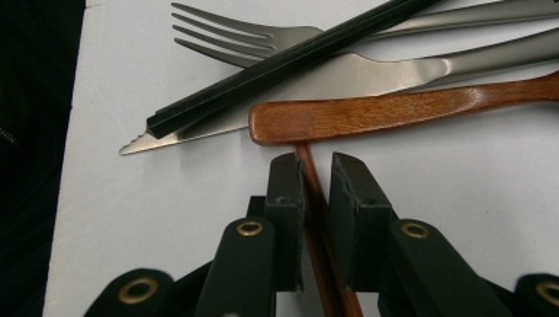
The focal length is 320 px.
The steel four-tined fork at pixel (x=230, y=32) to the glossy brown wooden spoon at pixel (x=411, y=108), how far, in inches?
about 2.9 in

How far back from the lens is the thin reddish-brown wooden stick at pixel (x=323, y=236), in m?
about 0.088 m

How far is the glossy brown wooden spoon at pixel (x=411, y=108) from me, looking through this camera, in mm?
about 112 mm

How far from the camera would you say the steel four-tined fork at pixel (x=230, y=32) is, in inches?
about 4.8 in

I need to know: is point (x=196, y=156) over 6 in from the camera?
no

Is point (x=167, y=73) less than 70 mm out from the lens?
no

